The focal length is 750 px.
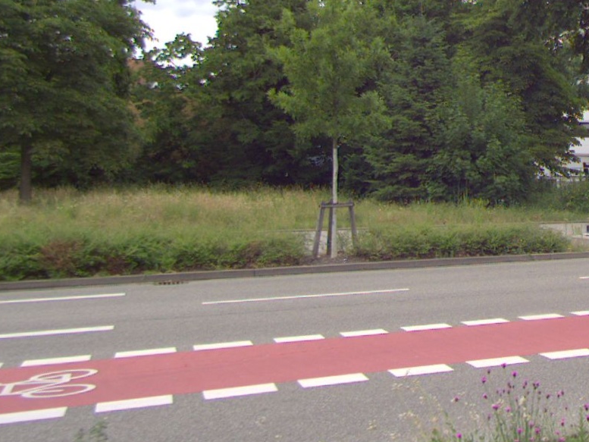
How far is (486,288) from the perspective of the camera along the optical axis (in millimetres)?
10178

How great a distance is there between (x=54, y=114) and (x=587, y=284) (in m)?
18.1

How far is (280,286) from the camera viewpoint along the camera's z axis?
11.5m

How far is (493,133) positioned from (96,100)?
12587 mm

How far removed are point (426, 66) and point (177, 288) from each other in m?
17.1

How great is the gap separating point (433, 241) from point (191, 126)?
57.1ft

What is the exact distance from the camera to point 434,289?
1048 centimetres

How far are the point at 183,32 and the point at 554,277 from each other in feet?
75.7

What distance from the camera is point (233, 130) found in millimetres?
34715

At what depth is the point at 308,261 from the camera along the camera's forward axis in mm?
14130

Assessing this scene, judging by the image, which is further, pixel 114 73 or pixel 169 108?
pixel 169 108

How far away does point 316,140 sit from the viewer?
36.9 meters

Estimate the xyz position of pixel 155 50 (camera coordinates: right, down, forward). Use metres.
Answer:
(-5.31, -6.50, 31.11)

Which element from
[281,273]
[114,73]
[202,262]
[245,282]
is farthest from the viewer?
[114,73]

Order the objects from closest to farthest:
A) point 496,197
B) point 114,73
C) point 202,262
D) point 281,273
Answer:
point 281,273 < point 202,262 < point 496,197 < point 114,73

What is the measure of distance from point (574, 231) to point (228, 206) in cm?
1060

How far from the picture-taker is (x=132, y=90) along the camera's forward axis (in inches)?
1210

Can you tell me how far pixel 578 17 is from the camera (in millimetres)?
30192

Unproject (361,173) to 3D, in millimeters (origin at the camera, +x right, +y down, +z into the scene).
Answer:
(2377, -1567, 26555)

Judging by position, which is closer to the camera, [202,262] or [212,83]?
[202,262]

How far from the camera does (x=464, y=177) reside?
981 inches

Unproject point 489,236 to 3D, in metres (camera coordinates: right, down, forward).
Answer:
(3.98, 0.34, 15.02)
